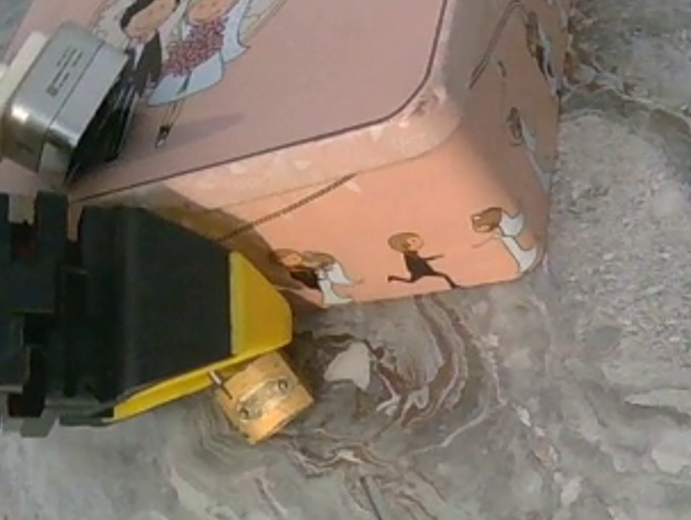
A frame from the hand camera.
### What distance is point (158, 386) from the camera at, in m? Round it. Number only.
0.29

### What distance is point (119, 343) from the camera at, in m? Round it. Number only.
0.28

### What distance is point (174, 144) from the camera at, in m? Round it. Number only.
0.32

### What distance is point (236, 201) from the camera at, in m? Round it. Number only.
0.30

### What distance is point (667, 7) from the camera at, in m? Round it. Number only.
0.35

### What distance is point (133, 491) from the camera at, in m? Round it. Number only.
0.36

